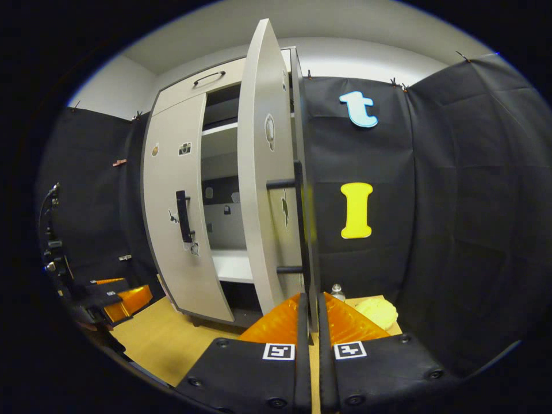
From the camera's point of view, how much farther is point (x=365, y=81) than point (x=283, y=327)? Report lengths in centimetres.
About 46.4cm further away.

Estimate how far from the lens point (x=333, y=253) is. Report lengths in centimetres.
Its depth is about 57.0cm.

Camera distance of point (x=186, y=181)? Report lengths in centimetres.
Around 31.1cm.

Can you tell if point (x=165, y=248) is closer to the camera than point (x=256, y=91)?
No

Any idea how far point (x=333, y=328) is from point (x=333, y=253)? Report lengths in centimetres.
53.0cm or so.

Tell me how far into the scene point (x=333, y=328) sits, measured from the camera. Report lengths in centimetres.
7.5cm from the camera.

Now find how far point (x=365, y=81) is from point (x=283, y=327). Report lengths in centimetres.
Roughly 91.3cm in a straight line.

